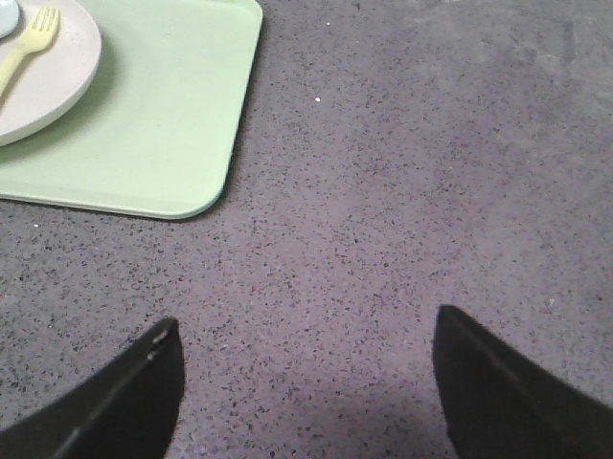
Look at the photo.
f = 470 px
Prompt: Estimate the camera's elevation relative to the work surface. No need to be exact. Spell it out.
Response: eleven inches

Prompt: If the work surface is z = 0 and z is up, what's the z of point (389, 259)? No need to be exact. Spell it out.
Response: zero inches

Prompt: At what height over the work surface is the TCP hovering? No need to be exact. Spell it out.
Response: six inches

